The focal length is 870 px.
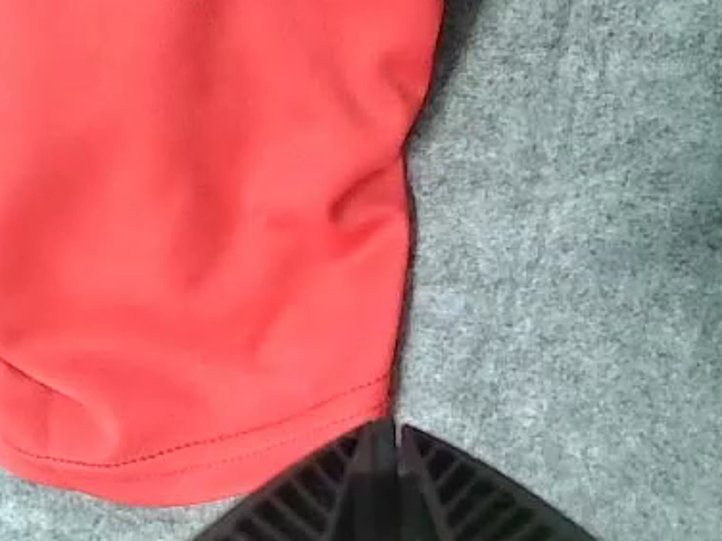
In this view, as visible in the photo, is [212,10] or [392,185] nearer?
[212,10]

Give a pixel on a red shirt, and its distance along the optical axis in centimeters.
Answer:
[127, 121], 21.0 centimeters

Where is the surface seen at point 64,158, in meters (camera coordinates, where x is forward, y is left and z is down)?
(0.214, 0.069, -0.026)

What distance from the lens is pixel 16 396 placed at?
25.2 cm

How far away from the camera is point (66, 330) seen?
242 mm

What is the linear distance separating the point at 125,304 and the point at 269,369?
0.04 metres

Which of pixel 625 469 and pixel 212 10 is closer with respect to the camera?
pixel 212 10

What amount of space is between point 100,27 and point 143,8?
0.41 inches

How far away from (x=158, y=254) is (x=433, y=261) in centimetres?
7.2

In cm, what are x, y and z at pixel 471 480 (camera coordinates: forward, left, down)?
(11.3, -1.5, 2.8)

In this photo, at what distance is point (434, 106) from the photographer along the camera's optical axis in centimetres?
23.6

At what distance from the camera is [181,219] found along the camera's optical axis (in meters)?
0.22

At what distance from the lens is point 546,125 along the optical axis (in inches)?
8.96

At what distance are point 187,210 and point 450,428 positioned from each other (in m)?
0.09

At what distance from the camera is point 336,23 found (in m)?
0.20

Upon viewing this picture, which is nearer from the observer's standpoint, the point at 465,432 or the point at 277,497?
the point at 277,497

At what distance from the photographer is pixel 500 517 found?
0.10 m

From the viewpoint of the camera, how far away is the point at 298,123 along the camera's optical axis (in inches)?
8.51
